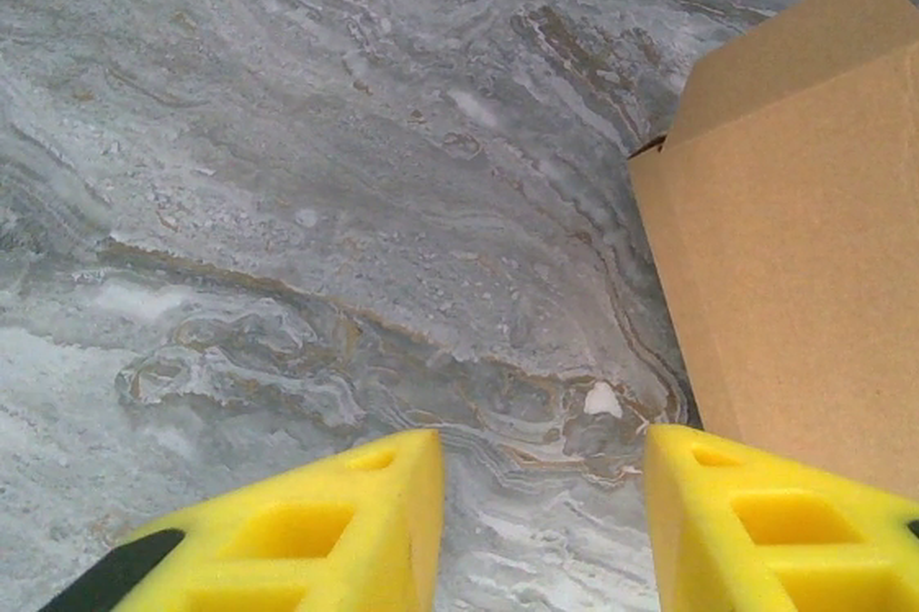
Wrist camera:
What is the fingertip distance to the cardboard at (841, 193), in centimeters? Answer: 18.4 centimeters
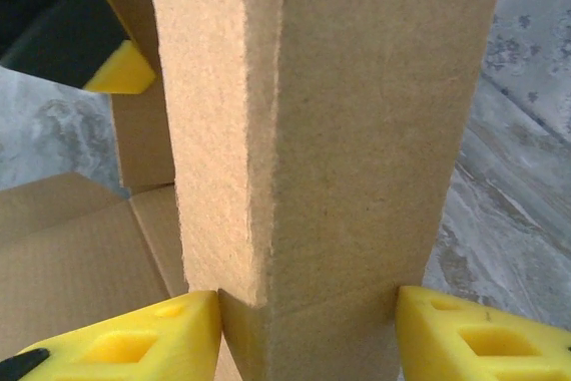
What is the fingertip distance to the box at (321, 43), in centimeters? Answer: 6.4 centimeters
